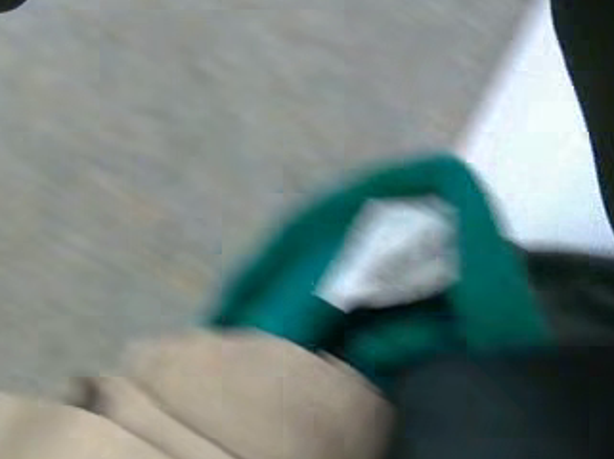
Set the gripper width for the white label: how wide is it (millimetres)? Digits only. 40
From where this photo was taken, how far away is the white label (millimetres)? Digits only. 246
